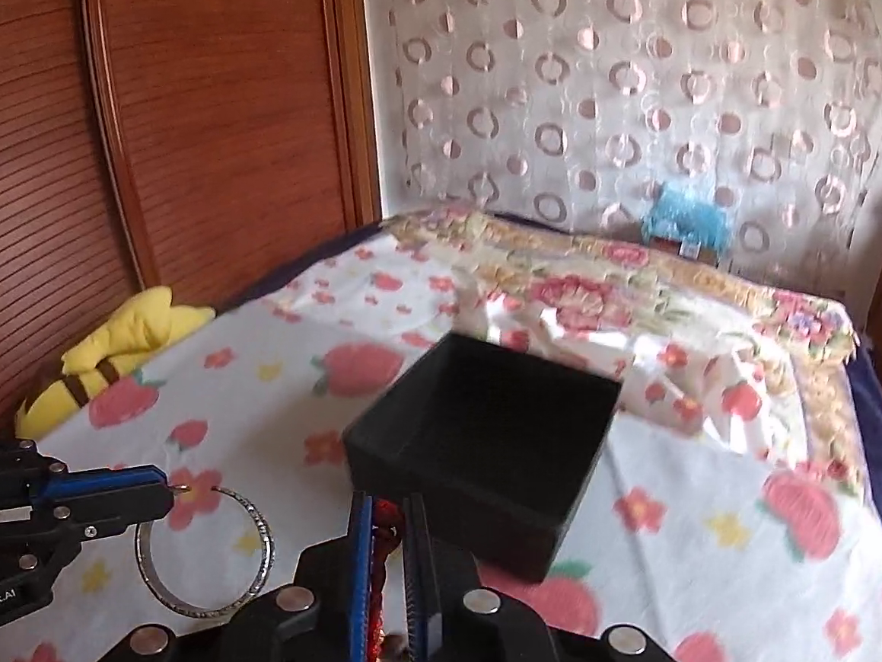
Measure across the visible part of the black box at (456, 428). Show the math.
Physical size ≈ 13.9 cm
Opposite edges: (383, 394), (584, 487)
Size in pixels = √((584 − 383)² + (487 − 394)²) = 221 px
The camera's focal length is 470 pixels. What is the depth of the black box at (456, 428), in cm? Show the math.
Depth = focal length × physical size ÷ size in pixels = 470 × 13.9 ÷ 221 = 29.6 cm
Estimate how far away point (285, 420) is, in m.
0.356
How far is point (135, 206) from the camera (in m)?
0.775
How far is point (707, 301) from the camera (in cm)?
98.3
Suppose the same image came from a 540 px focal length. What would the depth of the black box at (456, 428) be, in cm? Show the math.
Depth = focal length × physical size ÷ size in pixels = 540 × 13.9 ÷ 221 = 34.0 cm
